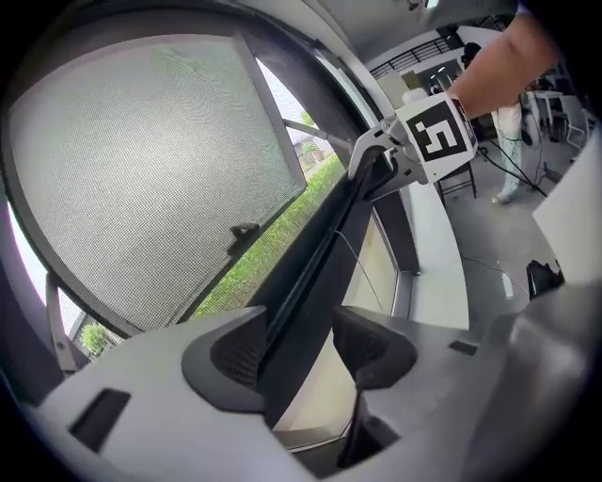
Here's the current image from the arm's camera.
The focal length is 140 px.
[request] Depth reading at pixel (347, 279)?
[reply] 21.0 cm
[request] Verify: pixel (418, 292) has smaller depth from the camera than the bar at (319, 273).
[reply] no
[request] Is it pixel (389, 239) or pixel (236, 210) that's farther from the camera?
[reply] pixel (389, 239)
